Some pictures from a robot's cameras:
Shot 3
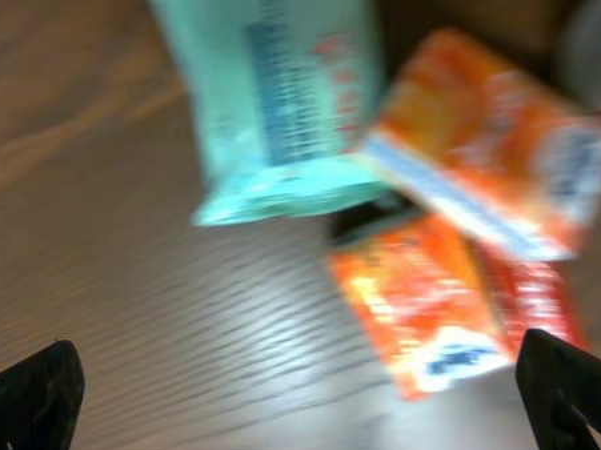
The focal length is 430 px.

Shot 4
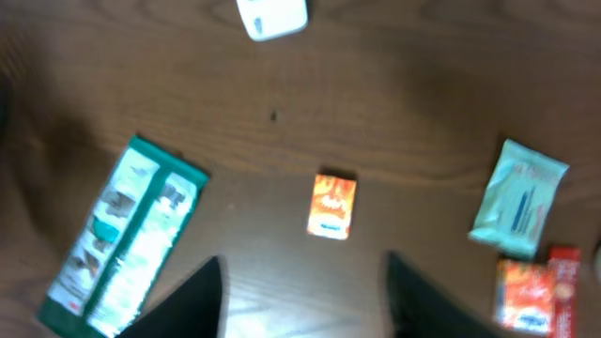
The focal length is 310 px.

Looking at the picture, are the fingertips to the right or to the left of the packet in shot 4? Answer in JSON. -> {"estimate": "left"}
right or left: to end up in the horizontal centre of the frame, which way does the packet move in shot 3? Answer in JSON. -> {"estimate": "left"}
